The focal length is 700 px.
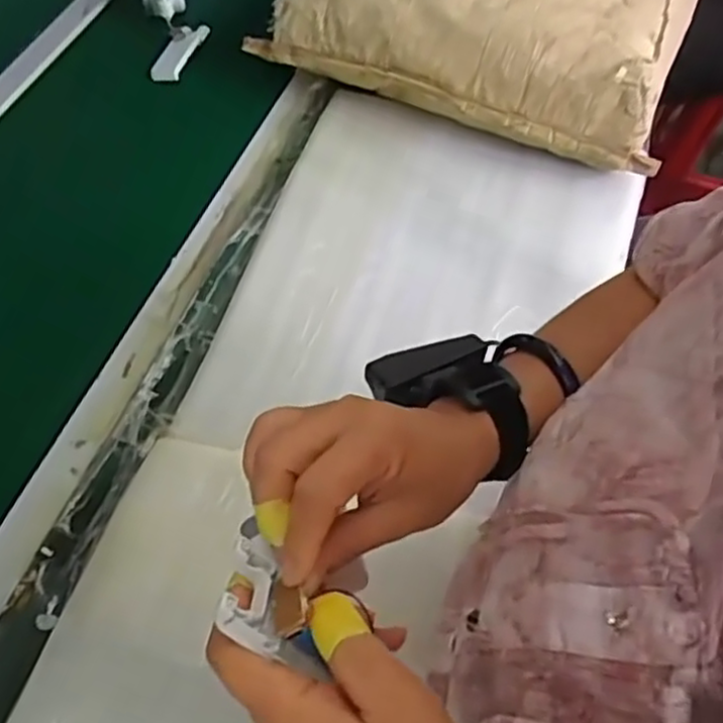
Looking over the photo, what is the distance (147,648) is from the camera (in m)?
0.54

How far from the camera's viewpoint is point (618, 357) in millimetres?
313

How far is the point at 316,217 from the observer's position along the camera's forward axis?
2.531 ft

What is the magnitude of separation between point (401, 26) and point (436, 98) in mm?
86

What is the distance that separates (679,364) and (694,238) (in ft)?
0.49

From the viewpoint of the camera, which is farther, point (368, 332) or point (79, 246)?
point (79, 246)

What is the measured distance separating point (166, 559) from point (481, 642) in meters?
0.32

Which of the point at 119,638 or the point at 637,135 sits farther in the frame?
the point at 637,135

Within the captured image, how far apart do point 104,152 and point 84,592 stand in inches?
27.67

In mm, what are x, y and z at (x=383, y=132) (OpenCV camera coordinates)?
(26, -274, 823)

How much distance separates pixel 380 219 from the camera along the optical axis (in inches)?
30.65

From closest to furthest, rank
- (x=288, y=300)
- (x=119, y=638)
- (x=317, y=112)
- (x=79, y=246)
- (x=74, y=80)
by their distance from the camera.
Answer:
(x=119, y=638) < (x=288, y=300) < (x=317, y=112) < (x=74, y=80) < (x=79, y=246)

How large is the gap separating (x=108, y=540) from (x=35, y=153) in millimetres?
695

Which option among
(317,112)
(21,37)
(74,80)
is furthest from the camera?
(21,37)

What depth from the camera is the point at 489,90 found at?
74.4cm

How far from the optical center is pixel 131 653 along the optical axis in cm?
53.6

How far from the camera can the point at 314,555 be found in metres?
0.30

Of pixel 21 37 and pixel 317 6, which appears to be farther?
pixel 21 37

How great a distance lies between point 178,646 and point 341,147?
0.55m

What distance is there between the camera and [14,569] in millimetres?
583

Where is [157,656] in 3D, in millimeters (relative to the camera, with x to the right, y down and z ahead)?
(-154, 222, 540)

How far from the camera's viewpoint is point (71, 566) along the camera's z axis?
1.908 ft

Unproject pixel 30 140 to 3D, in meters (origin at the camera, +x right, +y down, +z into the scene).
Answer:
(-0.483, -0.323, 1.011)
